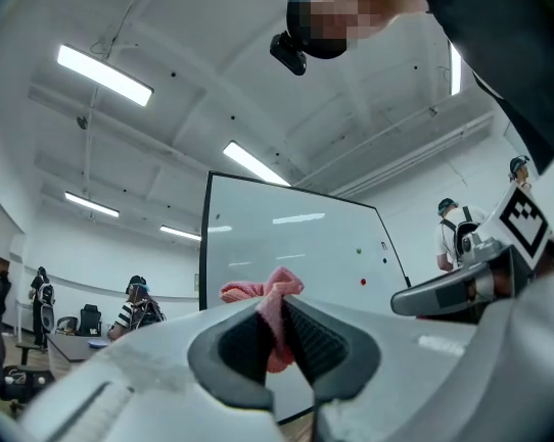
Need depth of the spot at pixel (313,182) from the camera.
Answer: 3205 mm.
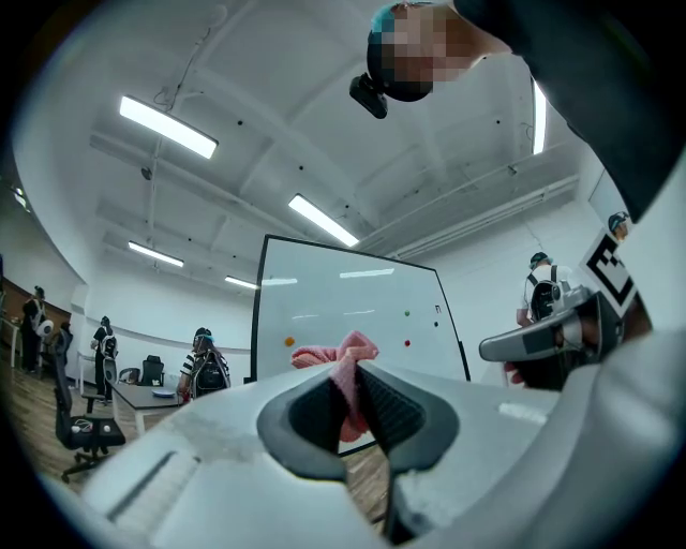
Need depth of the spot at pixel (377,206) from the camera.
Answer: 2912 mm.
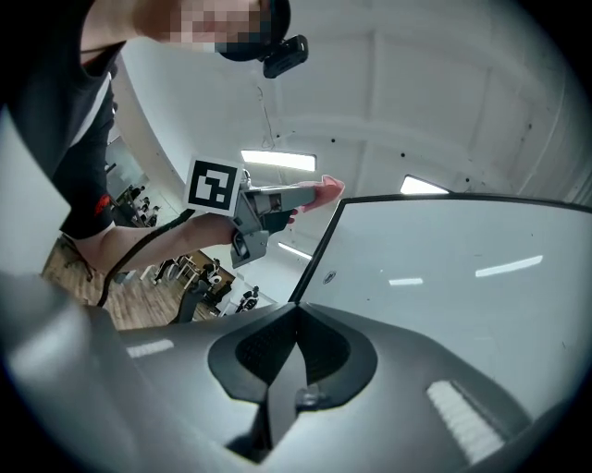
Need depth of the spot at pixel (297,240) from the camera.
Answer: 4354 mm.
